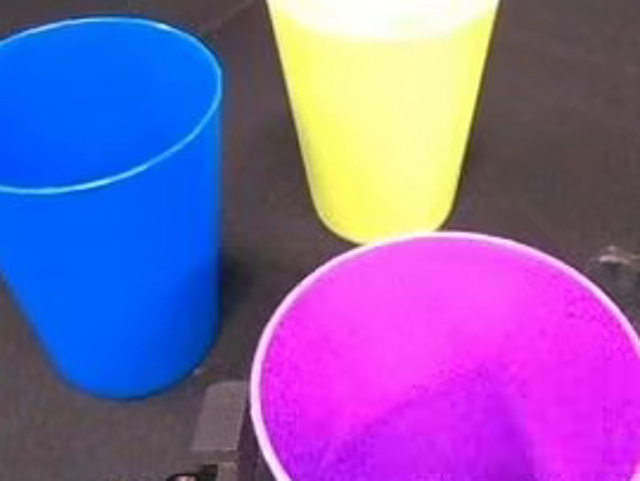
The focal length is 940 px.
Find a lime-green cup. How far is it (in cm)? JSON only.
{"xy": [380, 72], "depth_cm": 22.8}
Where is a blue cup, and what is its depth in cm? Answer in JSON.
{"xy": [84, 197], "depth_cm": 18.2}
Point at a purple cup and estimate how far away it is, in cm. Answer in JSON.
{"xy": [451, 406], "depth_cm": 18.4}
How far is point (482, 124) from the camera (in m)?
0.327
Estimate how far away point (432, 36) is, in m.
0.222
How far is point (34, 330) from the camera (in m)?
0.232
